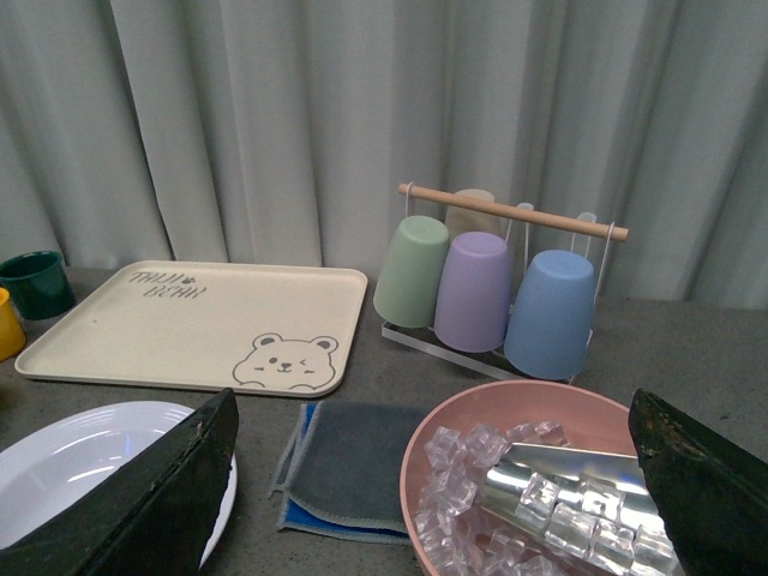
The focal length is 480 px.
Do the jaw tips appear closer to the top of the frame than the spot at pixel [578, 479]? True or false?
True.
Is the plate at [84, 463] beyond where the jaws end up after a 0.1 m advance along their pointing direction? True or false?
True
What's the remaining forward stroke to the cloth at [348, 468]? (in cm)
Looks like 20.6 cm.
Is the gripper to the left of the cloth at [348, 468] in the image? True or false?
False
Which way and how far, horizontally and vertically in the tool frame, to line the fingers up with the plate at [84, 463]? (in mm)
Aligning the claw with the plate at [84, 463] in the gripper's own frame takes 273 mm left and 269 mm down.
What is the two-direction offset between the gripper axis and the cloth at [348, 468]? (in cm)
The gripper should go 4.0 cm left and 26.9 cm down.
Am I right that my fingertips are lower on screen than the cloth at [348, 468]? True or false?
False.
